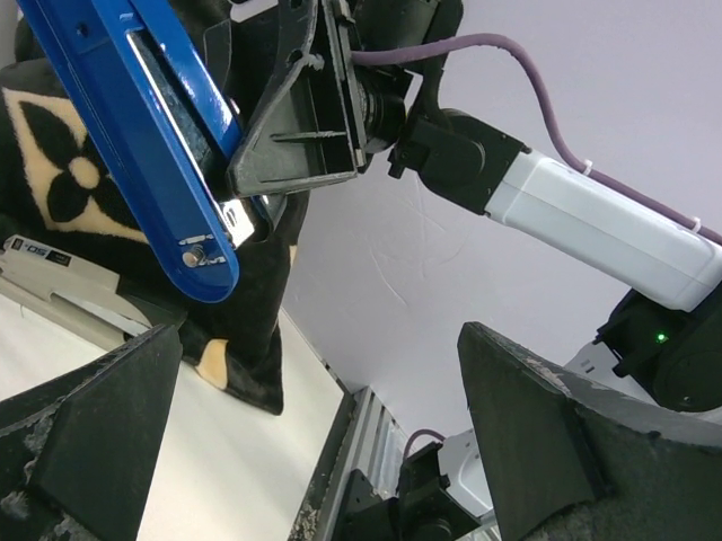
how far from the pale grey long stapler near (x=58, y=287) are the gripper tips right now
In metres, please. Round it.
It's 0.30 meters.
